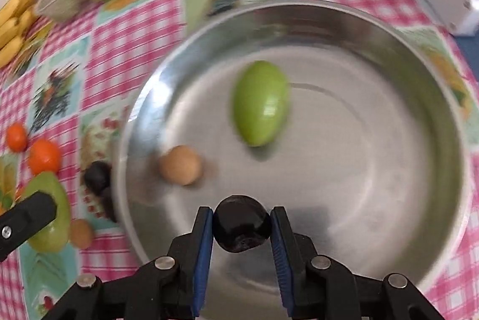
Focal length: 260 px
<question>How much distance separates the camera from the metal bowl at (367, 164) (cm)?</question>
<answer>15.9 cm</answer>
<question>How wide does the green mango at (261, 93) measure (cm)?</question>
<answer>3.7 cm</answer>
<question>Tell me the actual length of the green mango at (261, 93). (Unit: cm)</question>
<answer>5.5 cm</answer>
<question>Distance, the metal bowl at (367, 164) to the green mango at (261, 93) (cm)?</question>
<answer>8.5 cm</answer>
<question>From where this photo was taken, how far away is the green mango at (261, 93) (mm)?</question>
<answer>153 mm</answer>
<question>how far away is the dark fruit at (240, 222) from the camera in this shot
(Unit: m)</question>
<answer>0.110 m</answer>
